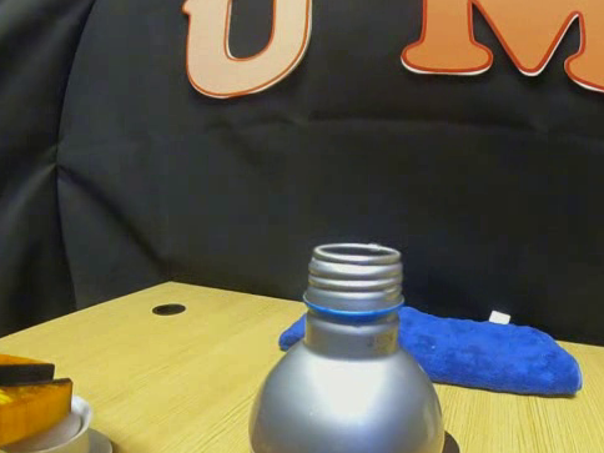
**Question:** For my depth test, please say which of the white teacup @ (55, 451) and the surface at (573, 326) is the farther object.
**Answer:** Looking at the white teacup @ (55, 451) and the surface at (573, 326), the one further back is the surface at (573, 326).

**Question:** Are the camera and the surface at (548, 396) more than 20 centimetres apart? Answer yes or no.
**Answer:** Yes

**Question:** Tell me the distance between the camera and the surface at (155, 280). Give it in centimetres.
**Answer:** Relative to the camera, the surface at (155, 280) sits at a depth of 80.3 centimetres.

